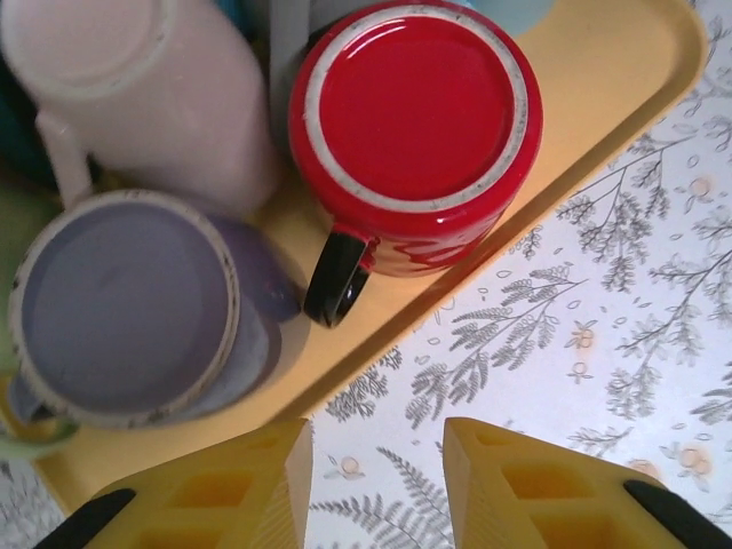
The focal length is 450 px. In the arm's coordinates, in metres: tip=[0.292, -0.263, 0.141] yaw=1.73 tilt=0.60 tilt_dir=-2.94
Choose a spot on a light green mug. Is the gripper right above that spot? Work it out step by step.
Light green mug: pixel (26, 211)
Where the gripper would land: (384, 383)
Offset right in the image ~ -0.137 m
Offset up in the image ~ 0.073 m
Image right, in the arm's axes = (cos(yaw), sin(yaw)) = (cos(1.73), sin(1.73)) = (-0.159, 0.987)
Image up, in the arm's axes = (-sin(yaw), cos(yaw)) = (-0.987, -0.159)
Move = offset right * image right + offset up * image up = -0.137 * (-0.159, 0.987) + 0.073 * (-0.987, -0.159) = (-0.050, -0.147) m
New position = tip + move = (0.292, -0.263) + (-0.050, -0.147) = (0.242, -0.410) m
Length of the move = sqrt((-0.050)**2 + (-0.147)**2) = 0.155 m
Lined up (within 0.02 m)? 0.155 >= 0.02, so no
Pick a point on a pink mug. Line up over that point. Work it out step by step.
Pink mug: pixel (149, 86)
Where the gripper would land: (384, 383)
Offset right in the image ~ -0.067 m
Offset up in the image ~ 0.097 m
Image right, in the arm's axes = (cos(yaw), sin(yaw)) = (cos(1.73), sin(1.73)) = (-0.159, 0.987)
Image up, in the arm's axes = (-sin(yaw), cos(yaw)) = (-0.987, -0.159)
Move = offset right * image right + offset up * image up = -0.067 * (-0.159, 0.987) + 0.097 * (-0.987, -0.159) = (-0.085, -0.082) m
New position = tip + move = (0.292, -0.263) + (-0.085, -0.082) = (0.207, -0.345) m
Length of the move = sqrt((-0.085)**2 + (-0.082)**2) = 0.118 m
Lined up before moving (within 0.02 m)? 0.118 >= 0.02, so no
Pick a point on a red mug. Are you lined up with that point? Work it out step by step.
Red mug: pixel (415, 105)
Where the gripper would land: (384, 383)
Offset right in the image ~ 0.013 m
Offset up in the image ~ 0.094 m
Image right, in the arm's axes = (cos(yaw), sin(yaw)) = (cos(1.73), sin(1.73)) = (-0.159, 0.987)
Image up, in the arm's axes = (-sin(yaw), cos(yaw)) = (-0.987, -0.159)
Move = offset right * image right + offset up * image up = 0.013 * (-0.159, 0.987) + 0.094 * (-0.987, -0.159) = (-0.095, -0.002) m
New position = tip + move = (0.292, -0.263) + (-0.095, -0.002) = (0.197, -0.265) m
Length of the move = sqrt((-0.095)**2 + (-0.002)**2) = 0.095 m
Lined up (within 0.02 m)? 0.095 >= 0.02, so no
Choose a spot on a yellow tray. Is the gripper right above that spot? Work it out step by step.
Yellow tray: pixel (615, 62)
Where the gripper would land: (384, 383)
Offset right in the image ~ 0.122 m
Offset up in the image ~ 0.159 m
Image right, in the arm's axes = (cos(yaw), sin(yaw)) = (cos(1.73), sin(1.73)) = (-0.159, 0.987)
Image up, in the arm's axes = (-sin(yaw), cos(yaw)) = (-0.987, -0.159)
Move = offset right * image right + offset up * image up = 0.122 * (-0.159, 0.987) + 0.159 * (-0.987, -0.159) = (-0.176, 0.095) m
New position = tip + move = (0.292, -0.263) + (-0.176, 0.095) = (0.116, -0.168) m
Length of the move = sqrt((-0.176)**2 + 0.095**2) = 0.200 m
Lined up (within 0.02 m)? 0.200 >= 0.02, so no
